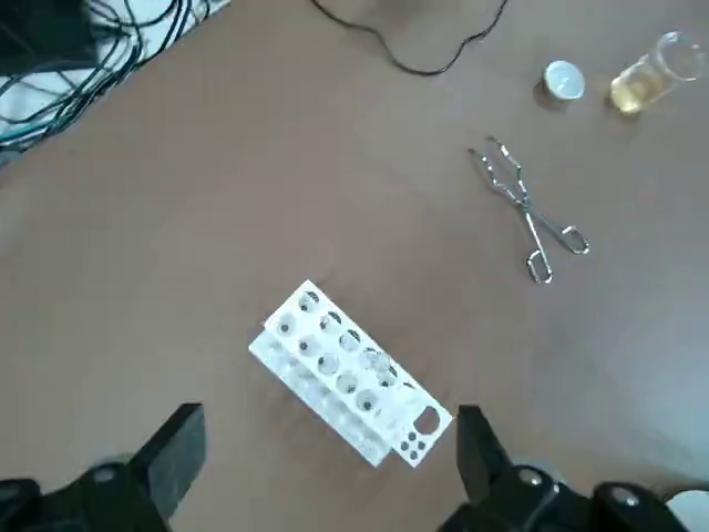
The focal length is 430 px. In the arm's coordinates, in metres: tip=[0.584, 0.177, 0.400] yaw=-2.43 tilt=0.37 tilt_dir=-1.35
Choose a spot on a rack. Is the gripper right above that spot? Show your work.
Rack: at (349, 382)
Where the gripper would land: (300, 374)
Gap right in the picture ~ 0.051 m
Gap up in the picture ~ -0.007 m
Picture right, in the arm's axes = (cos(yaw), sin(yaw)) = (cos(-2.43), sin(-2.43)) = (-0.757, -0.653)
Picture up, in the arm's axes = (-sin(yaw), cos(yaw)) = (0.653, -0.757)
Move = gap right * picture right + gap up * picture up = 0.051 * (-0.757, -0.653) + (-0.007) * (0.653, -0.757) = (-0.043, -0.028) m
Target = tip + move = (0.584, 0.177) + (-0.043, -0.028) = (0.541, 0.149) m
Distance to move = sqrt((-0.043)**2 + (-0.028)**2) = 0.051 m
Lined up (within 0.02 m)? 0.051 >= 0.02, so no
